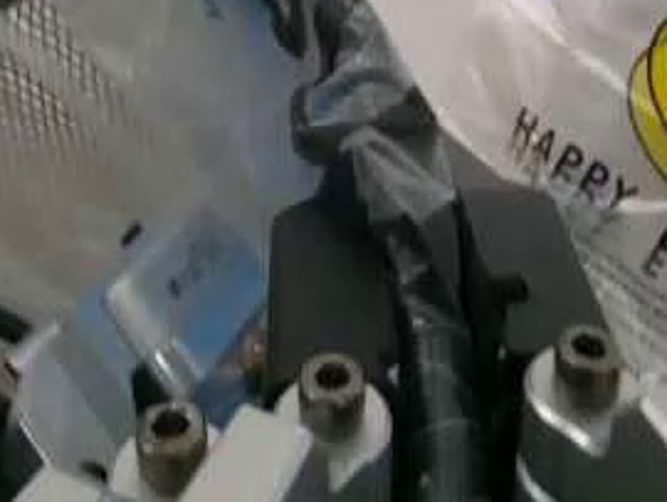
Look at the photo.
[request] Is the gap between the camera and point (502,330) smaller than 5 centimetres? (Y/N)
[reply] N
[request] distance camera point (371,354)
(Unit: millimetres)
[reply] It's about 104 millimetres away.
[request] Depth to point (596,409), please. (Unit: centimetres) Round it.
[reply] 10 centimetres, roughly.
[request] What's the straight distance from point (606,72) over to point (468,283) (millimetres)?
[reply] I get 295 millimetres.
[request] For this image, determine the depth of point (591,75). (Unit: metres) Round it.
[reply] I'd say 0.39 metres.
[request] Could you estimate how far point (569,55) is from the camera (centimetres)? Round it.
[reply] Maybe 40 centimetres.
